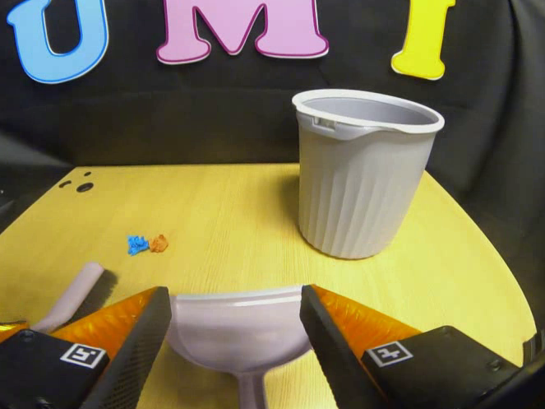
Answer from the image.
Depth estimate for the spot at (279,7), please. 38.0cm
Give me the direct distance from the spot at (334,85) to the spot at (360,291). 47.7cm
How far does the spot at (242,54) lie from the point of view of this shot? 45.8cm
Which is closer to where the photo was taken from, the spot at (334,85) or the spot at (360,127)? the spot at (360,127)
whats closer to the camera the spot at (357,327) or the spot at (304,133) the spot at (357,327)
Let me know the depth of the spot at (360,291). 35.6cm
